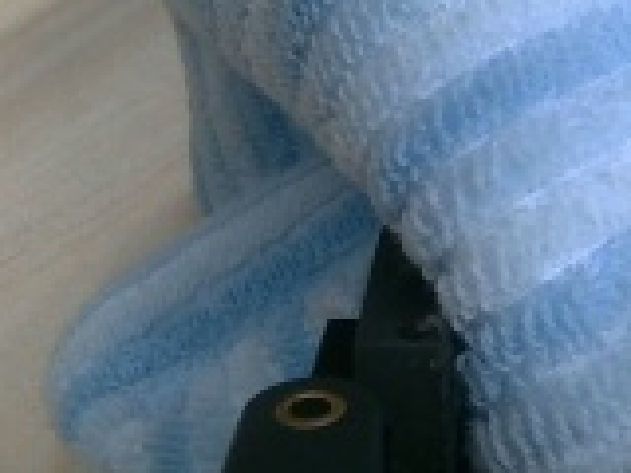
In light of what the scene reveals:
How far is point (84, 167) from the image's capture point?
181mm

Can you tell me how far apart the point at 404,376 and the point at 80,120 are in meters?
0.125

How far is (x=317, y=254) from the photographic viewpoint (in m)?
0.114

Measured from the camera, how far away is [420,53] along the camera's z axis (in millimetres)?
80

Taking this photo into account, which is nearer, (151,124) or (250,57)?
(250,57)

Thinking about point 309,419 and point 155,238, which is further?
point 155,238

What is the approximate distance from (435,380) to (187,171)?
11.5cm

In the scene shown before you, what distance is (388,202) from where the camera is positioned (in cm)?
8.3

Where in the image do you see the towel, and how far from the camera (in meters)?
(510, 104), 0.079 meters

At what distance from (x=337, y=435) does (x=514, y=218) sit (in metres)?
0.026

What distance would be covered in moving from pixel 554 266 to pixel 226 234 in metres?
0.057

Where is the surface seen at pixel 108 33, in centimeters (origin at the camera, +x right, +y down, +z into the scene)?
(-4.2, -4.3, 19.0)

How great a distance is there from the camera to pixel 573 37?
0.263 feet

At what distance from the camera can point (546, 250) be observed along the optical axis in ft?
0.254

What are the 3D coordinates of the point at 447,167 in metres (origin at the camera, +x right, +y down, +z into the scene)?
(0.013, -0.006, 0.080)

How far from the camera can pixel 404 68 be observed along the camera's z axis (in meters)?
0.081

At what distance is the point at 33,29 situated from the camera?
0.189 metres
